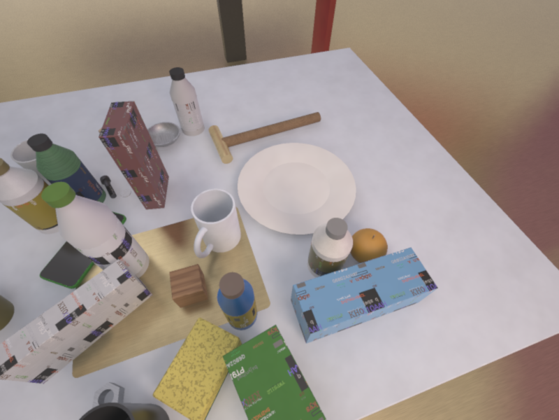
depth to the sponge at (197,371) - 378 mm
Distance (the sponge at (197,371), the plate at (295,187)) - 377 mm
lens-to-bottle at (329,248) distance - 417 mm
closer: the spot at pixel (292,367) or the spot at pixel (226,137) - the spot at pixel (292,367)
